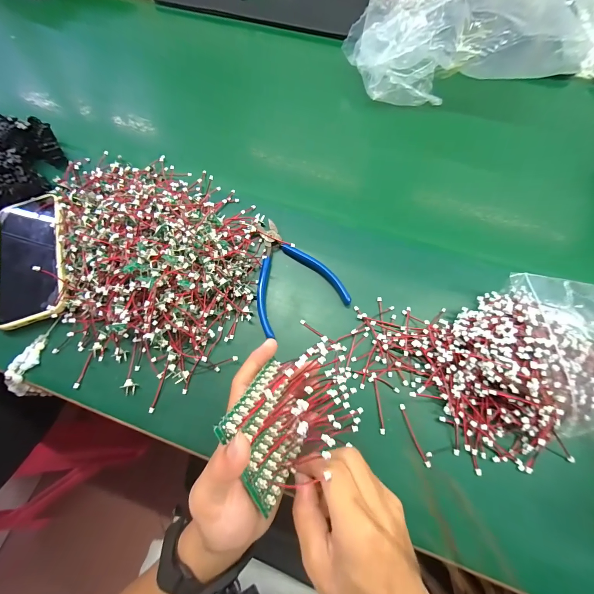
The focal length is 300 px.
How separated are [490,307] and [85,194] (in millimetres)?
493

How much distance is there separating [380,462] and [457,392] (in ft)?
0.329

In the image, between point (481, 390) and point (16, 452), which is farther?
point (16, 452)

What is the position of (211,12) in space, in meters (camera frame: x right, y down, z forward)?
(-0.180, -0.596, 0.624)

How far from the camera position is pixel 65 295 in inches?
13.19

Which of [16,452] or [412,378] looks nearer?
[412,378]

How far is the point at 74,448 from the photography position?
75.9 centimetres

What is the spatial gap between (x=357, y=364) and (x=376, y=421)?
0.057m

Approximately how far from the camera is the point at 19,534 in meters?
0.690

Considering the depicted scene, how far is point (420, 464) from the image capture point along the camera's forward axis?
0.279m

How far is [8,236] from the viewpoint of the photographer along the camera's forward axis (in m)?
0.363

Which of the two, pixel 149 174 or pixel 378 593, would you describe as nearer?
pixel 378 593

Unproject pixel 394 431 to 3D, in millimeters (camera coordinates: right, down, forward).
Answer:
(95, 132, 290)

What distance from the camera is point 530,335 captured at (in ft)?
0.876

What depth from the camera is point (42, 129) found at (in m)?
0.430

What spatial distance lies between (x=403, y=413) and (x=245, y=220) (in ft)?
0.925

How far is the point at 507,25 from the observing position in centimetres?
39.2

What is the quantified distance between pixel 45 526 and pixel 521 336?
1.069 meters

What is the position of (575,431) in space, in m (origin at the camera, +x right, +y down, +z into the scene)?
(0.256, 0.124, 0.274)

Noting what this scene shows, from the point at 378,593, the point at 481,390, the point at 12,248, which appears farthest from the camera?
the point at 12,248

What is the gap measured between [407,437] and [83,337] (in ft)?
1.171

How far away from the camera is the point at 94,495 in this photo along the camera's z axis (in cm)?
80.7

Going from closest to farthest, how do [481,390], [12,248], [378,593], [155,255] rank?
[378,593]
[481,390]
[155,255]
[12,248]
